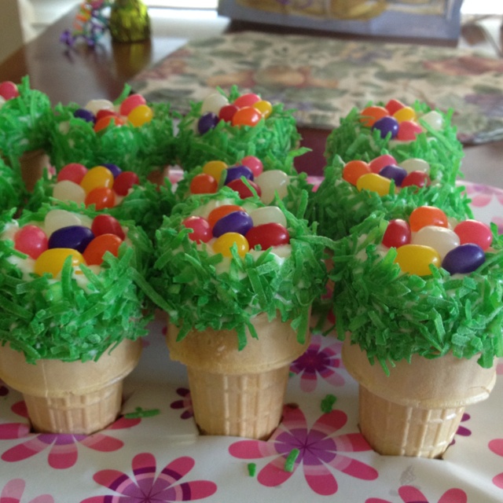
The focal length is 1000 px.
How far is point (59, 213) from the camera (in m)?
0.390
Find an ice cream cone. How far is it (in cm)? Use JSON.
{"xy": [415, 400], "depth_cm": 37.3}
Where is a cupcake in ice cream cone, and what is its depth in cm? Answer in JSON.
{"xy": [236, 305], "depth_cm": 36.2}
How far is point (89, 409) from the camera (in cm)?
39.6
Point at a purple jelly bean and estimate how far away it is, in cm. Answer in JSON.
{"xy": [71, 238], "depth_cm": 37.6}
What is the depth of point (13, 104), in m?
0.499
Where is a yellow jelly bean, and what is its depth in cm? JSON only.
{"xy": [56, 260], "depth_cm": 36.3}
